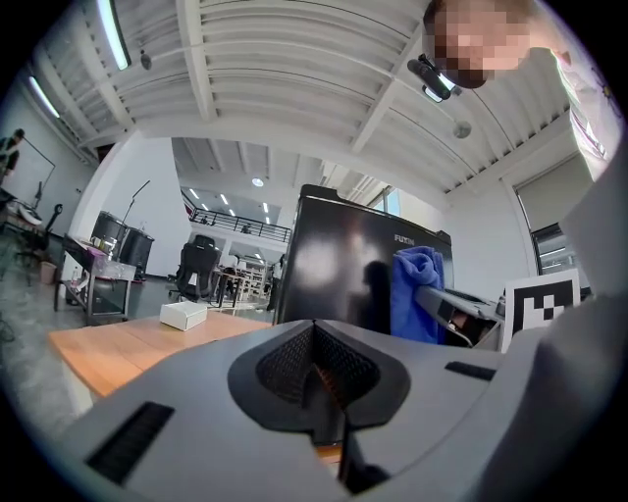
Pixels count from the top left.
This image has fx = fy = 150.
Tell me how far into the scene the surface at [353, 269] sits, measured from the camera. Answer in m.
0.23 m
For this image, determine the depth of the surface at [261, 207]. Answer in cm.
550 cm
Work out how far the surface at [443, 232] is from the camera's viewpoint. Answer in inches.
12 in
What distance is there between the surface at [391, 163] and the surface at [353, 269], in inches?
87 in
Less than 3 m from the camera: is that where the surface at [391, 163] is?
yes
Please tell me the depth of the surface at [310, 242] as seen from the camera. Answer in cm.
23 cm
